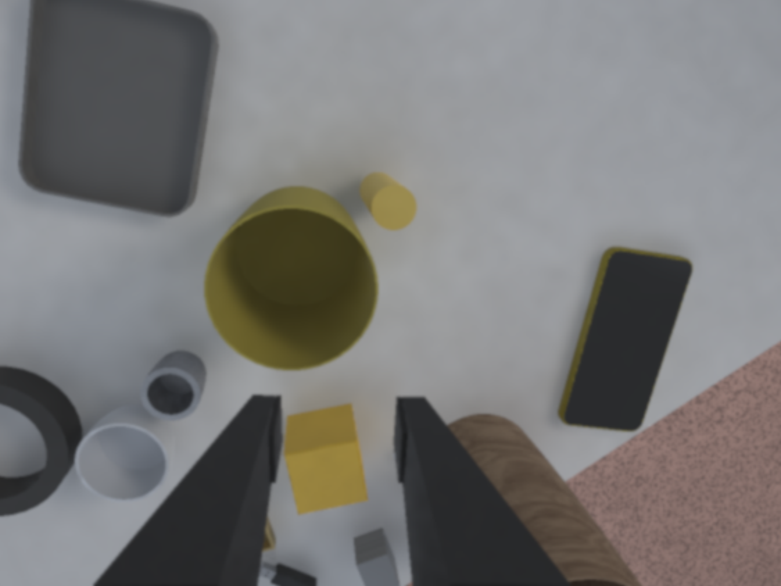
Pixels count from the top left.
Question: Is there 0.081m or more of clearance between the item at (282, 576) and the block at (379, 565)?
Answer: nope

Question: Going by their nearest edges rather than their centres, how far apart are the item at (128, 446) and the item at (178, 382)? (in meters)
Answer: 0.012

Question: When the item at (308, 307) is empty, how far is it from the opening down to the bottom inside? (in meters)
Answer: 0.094

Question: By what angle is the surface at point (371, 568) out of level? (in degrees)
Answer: 1

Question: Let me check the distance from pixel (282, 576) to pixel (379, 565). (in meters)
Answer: 0.080

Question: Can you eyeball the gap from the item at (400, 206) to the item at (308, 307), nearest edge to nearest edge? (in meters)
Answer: 0.011

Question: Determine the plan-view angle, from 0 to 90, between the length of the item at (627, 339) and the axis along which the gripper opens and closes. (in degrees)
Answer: 82

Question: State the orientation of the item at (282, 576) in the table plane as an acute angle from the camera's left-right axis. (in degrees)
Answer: 31

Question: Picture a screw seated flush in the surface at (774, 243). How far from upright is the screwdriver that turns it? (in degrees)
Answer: 0

